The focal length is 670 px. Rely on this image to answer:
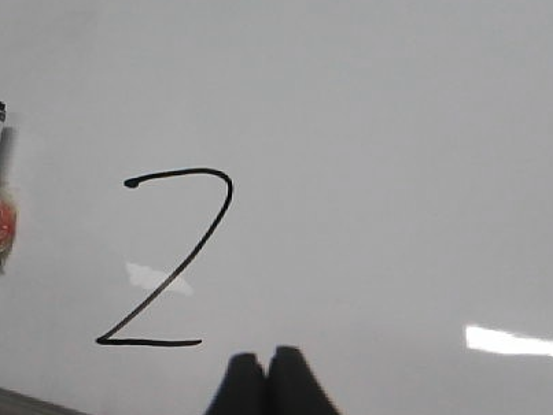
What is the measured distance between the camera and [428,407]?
31.1cm

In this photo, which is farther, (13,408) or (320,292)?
(13,408)

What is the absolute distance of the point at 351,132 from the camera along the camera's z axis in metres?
0.349

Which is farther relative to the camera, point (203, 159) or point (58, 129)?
point (58, 129)

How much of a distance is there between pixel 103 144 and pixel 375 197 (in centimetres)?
16.8

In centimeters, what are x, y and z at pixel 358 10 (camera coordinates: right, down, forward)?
(4.4, -10.6, 36.3)

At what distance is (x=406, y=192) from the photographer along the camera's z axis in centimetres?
33.3

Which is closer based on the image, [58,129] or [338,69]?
[338,69]

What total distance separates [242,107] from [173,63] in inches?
2.16

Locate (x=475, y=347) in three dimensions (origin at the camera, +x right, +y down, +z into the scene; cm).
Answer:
(9.1, 6.4, 30.9)

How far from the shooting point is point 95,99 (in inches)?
16.12

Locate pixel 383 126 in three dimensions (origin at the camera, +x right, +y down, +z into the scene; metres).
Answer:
(0.055, -0.041, 0.344)

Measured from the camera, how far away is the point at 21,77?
43.5 centimetres

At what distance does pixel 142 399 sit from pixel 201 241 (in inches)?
3.52

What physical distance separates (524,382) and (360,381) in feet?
0.242

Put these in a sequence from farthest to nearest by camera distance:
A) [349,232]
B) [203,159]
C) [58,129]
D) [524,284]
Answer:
[58,129]
[203,159]
[349,232]
[524,284]

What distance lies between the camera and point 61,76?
1.389ft

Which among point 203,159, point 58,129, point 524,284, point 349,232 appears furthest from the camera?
point 58,129

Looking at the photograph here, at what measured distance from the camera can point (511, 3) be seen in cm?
33.6

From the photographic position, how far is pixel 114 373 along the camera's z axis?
0.365 m

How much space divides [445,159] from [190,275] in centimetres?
14.6

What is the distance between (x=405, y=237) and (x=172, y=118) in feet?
0.497

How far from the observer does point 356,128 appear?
349 mm
